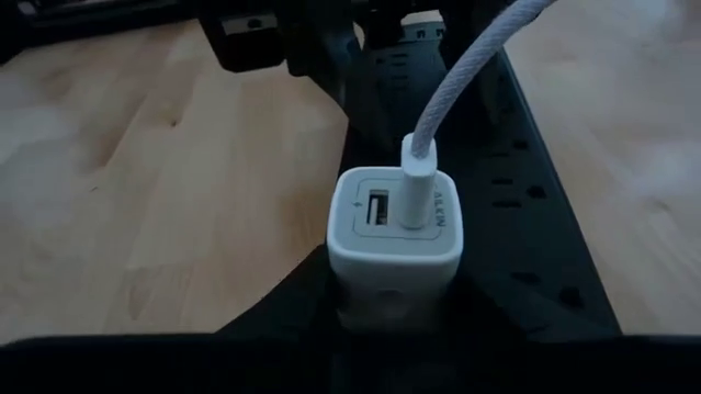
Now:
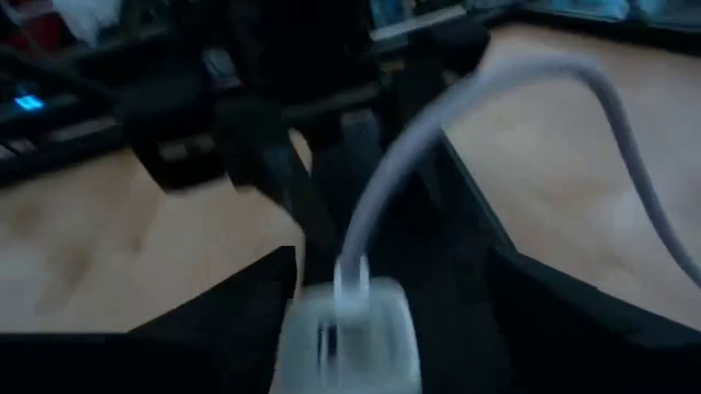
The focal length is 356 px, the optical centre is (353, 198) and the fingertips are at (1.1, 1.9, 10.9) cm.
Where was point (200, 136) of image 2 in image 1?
[263, 12]
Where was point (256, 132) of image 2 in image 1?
[322, 14]
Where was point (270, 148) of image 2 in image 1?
[332, 34]
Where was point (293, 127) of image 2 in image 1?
[354, 20]
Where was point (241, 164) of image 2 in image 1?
[302, 46]
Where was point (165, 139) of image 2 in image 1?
[228, 14]
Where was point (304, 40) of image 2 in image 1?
out of view
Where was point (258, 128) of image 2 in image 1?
[325, 11]
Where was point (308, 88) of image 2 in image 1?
out of view
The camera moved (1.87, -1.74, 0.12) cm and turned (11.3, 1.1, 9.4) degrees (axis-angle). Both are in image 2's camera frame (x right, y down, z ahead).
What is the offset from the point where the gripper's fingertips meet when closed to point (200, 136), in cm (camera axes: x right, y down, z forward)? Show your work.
In image 1: (263, 12)
Lens distortion: small
With the camera's turn undone = (263, 12) rotated by (-11.3, -1.1, -9.4) degrees = (241, 109)
Shift in x = 241 - 200 = 41 px
Pixels from centre = 241 - 353 = -112 px
Depth = (focal length * move right - pixels from centre * move ahead) / shift = (356 * 1.87 - (-112) * 0.12) / 41 = (665.72 - (-13.44)) / 41 = 679.16 / 41 = 16.6 cm
Right of the camera = (x - centre x) * depth / focal length = (200 - 353) * 16.6 / 356 = -7.1 cm
Down from the camera = (y - centre y) * depth / focal length = (136 - 198) * 16.6 / 356 = -2.9 cm
From the fingertips = (right, down, depth) - fingertips = (-7.1, -2.9, 16.6) - (1.1, 1.9, 10.9) = (-8.2, -4.8, 5.7) cm
Would the fingertips close on that exact spot? no
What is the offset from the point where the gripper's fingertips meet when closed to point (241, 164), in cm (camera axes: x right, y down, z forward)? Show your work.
In image 1: (302, 46)
Lens distortion: small
With the camera's turn undone = (302, 46) rotated by (-11.3, -1.1, -9.4) degrees = (281, 133)
Shift in x = 281 - 241 = 40 px
Pixels from centre = 281 - 353 = -72 px
Depth = (focal length * move right - pixels from centre * move ahead) / shift = (356 * 1.87 - (-72) * 0.12) / 40 = (665.72 - (-8.64)) / 40 = 674.36 / 40 = 16.9 cm
Right of the camera = (x - centre x) * depth / focal length = (241 - 353) * 16.9 / 356 = -5.3 cm
Down from the camera = (y - centre y) * depth / focal length = (164 - 198) * 16.9 / 356 = -1.6 cm
From the fingertips = (right, down, depth) - fingertips = (-5.3, -1.6, 16.9) - (1.1, 1.9, 10.9) = (-6.4, -3.5, 6.0) cm
Would the fingertips close on that exact spot? no
